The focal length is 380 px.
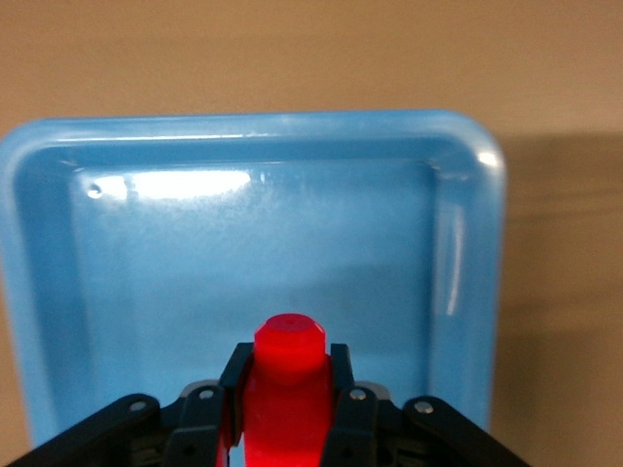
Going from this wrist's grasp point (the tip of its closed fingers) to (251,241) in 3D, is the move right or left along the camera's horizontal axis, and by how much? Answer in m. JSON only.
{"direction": "left", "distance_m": 0.027}

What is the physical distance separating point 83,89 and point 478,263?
0.237 meters

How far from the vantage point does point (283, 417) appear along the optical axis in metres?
0.126

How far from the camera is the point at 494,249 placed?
0.199 meters

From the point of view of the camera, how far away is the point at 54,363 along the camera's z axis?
21.5cm

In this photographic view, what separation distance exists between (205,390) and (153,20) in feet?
0.634

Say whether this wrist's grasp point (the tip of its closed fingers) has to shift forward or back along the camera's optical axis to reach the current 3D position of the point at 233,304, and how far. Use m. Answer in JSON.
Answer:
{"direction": "forward", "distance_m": 0.067}

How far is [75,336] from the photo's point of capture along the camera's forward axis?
0.225 metres

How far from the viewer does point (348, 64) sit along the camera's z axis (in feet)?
0.684

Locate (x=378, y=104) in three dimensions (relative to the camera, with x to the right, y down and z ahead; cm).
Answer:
(3.6, -7.5, 21.3)

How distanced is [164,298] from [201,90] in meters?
0.124

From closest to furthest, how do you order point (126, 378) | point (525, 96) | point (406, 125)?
point (406, 125) → point (525, 96) → point (126, 378)

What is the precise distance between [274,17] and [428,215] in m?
0.140

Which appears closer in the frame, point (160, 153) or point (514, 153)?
point (160, 153)

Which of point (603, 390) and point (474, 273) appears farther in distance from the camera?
point (603, 390)

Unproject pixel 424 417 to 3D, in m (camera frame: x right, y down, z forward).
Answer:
(0.031, 0.050, 0.104)

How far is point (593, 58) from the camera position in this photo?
0.211 meters

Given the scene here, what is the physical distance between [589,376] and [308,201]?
8.61 inches

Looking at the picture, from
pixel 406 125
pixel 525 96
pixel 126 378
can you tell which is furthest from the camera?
pixel 126 378

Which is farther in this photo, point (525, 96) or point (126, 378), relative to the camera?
point (126, 378)

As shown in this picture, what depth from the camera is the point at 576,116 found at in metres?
0.216

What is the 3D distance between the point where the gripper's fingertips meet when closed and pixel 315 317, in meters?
0.073

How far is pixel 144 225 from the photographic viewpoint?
22.1 centimetres

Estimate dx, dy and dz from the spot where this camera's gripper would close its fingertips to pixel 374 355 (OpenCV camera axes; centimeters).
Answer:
(4.8, 1.3, 7.6)

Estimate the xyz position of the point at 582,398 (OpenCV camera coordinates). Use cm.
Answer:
(17.9, 10.8, 25.0)

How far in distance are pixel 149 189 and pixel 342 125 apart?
0.117 m

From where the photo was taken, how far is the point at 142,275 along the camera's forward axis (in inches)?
8.92
